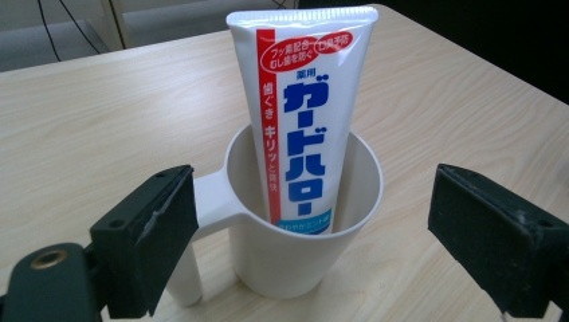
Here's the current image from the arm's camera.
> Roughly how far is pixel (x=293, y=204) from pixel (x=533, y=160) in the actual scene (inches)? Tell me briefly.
Roughly 12.3 in in a straight line.
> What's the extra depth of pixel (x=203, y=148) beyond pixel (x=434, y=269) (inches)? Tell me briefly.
1.8 in, approximately.
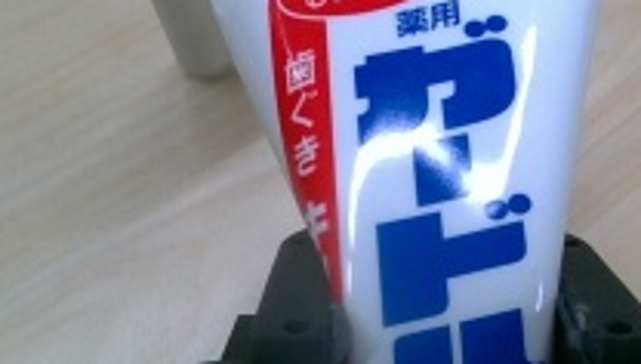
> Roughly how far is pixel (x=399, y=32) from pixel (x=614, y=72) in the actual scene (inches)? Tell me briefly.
Roughly 6.8 in in a straight line.
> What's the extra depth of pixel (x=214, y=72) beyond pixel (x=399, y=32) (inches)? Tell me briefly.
5.2 in, approximately.
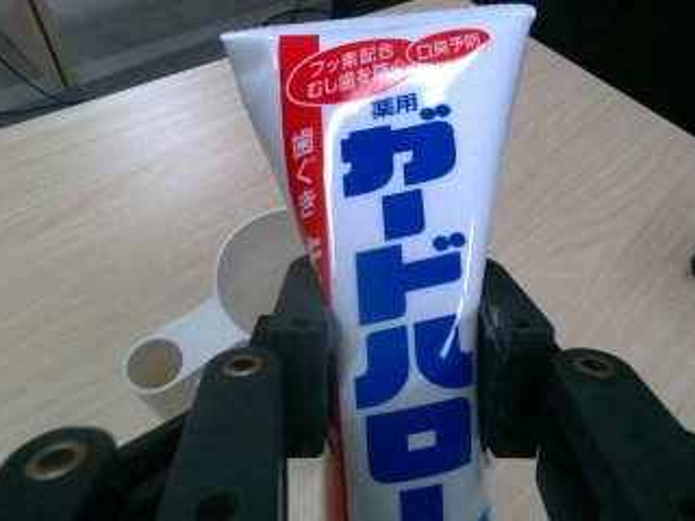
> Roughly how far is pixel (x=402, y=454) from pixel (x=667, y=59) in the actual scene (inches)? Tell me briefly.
Roughly 31.7 in in a straight line.
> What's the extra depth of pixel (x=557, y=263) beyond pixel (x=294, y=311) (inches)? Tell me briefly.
10.7 in, approximately.
